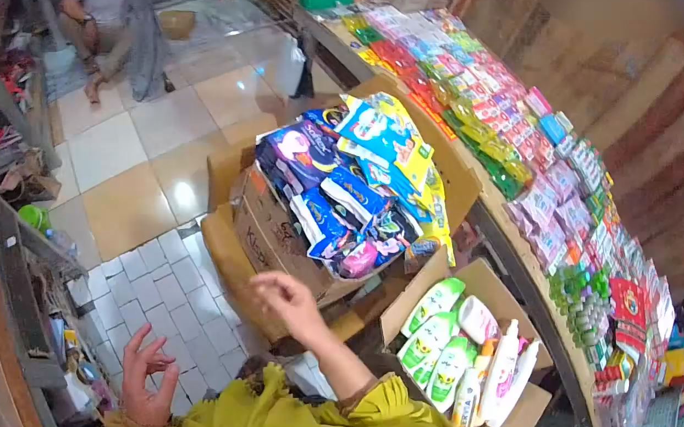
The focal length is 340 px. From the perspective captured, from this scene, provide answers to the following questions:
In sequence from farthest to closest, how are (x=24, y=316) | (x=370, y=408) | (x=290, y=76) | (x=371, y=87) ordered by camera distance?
(x=290, y=76) > (x=371, y=87) > (x=24, y=316) > (x=370, y=408)

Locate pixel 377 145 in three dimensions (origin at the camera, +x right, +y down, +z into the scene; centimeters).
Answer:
(8.2, -14.9, 73.1)

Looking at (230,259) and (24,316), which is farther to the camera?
(230,259)

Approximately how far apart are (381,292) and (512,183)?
47.4 cm

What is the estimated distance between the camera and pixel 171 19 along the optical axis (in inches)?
62.61

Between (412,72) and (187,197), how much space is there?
203.1 centimetres

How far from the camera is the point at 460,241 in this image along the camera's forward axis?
4.964ft

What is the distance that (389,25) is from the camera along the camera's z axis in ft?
3.25

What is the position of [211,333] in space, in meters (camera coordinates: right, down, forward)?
(-0.506, 0.482, 1.211)

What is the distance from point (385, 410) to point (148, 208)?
134.6cm

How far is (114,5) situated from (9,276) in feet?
5.21

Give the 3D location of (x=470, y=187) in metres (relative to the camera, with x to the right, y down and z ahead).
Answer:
(0.329, -0.066, 0.808)

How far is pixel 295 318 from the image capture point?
1.422 ft

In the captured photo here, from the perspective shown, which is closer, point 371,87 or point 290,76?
point 371,87

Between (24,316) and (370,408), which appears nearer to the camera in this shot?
(370,408)

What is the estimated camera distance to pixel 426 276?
75.1cm

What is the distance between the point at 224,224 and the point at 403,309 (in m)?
0.57

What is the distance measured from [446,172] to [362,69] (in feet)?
1.21

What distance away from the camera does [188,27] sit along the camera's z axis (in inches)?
67.45

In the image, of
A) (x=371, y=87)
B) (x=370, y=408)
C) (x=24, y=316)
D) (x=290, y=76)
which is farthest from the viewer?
(x=290, y=76)

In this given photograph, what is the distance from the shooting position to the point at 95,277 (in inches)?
44.78

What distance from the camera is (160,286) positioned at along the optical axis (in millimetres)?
1221

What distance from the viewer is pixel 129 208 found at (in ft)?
4.29
